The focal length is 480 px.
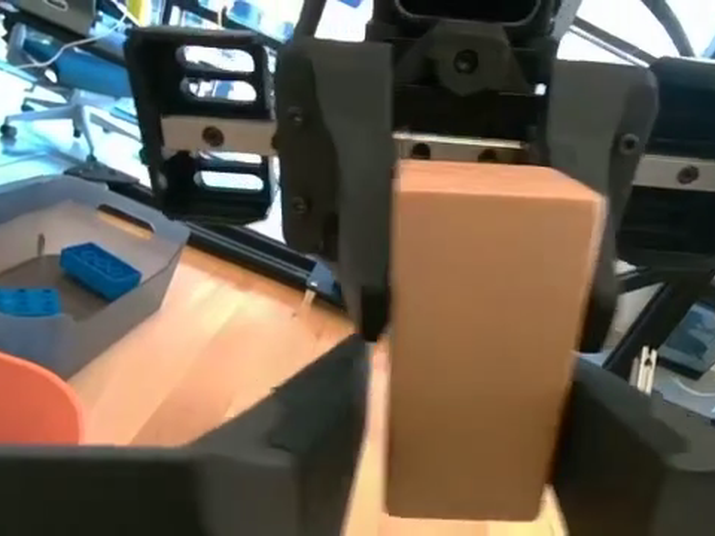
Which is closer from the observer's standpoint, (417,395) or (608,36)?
(417,395)

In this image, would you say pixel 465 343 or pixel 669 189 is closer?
pixel 465 343

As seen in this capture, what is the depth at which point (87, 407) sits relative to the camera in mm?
369

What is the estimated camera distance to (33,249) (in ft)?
1.59

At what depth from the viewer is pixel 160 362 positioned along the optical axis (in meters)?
0.43

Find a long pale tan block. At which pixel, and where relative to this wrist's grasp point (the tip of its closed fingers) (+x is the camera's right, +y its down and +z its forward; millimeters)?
[490, 343], offset (3, -7, -24)

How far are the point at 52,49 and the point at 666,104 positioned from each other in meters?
2.96

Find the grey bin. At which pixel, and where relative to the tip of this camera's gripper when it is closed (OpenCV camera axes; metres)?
(58, 322), offset (-0.212, 0.015, 0.219)

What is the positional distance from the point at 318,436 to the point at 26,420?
22.6 centimetres

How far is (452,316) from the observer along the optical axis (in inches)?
3.27

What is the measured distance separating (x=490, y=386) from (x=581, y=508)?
0.96 inches

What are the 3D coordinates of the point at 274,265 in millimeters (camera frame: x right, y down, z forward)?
(-102, -3, 621)

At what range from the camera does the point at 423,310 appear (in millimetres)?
84

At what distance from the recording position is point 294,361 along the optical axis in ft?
1.63

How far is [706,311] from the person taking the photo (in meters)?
3.13

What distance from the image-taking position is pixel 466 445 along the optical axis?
90 mm

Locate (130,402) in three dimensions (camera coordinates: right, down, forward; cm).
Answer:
(-17.3, 10.4, 38.5)

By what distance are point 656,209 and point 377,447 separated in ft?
1.13
